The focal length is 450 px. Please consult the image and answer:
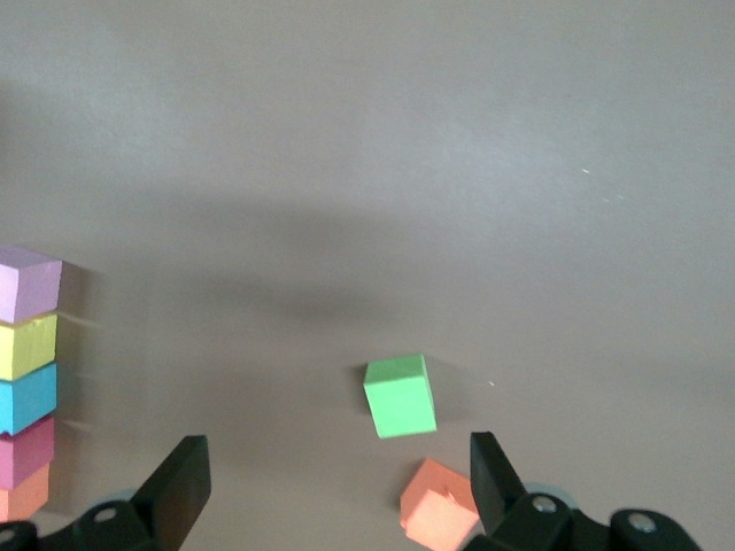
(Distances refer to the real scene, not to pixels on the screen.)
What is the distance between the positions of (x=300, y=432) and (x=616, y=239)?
0.403 m

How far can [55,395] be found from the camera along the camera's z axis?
0.533 meters

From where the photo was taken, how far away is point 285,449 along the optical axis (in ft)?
1.720

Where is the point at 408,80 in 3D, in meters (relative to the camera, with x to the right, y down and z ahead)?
(0.037, -0.192, 0.433)

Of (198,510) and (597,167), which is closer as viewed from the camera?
(198,510)

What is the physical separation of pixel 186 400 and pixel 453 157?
0.407 metres

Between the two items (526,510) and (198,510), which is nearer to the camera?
(526,510)

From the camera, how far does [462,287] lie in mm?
470

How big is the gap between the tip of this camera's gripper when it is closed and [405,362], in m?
0.316

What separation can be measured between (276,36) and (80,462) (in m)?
0.554

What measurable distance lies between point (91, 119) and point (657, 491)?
74.3 cm

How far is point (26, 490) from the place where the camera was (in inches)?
20.79

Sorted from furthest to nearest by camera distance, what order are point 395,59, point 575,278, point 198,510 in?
1. point 575,278
2. point 395,59
3. point 198,510

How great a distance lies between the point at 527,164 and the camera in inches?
17.32

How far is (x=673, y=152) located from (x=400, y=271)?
0.952ft

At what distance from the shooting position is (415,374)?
0.438m

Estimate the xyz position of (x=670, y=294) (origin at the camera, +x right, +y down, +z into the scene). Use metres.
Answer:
(0.309, 0.018, 0.454)

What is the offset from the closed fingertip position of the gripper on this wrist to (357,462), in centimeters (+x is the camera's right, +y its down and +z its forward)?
(-0.4, 15.7, 35.7)

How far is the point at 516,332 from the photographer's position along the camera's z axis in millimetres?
475

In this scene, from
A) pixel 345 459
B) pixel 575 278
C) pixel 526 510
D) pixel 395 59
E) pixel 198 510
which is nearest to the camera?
pixel 526 510

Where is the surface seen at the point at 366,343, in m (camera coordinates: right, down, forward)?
(-0.004, 0.073, 0.490)

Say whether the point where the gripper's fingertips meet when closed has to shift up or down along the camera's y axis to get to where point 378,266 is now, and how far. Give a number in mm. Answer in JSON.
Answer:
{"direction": "up", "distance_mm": 71}

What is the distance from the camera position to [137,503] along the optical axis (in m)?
0.113

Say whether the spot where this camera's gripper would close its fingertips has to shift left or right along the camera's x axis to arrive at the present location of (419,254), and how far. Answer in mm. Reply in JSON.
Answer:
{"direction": "right", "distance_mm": 62}

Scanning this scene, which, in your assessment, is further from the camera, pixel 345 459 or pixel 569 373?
pixel 345 459

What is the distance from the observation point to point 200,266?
19.17 inches

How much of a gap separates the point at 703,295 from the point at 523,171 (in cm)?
22.7
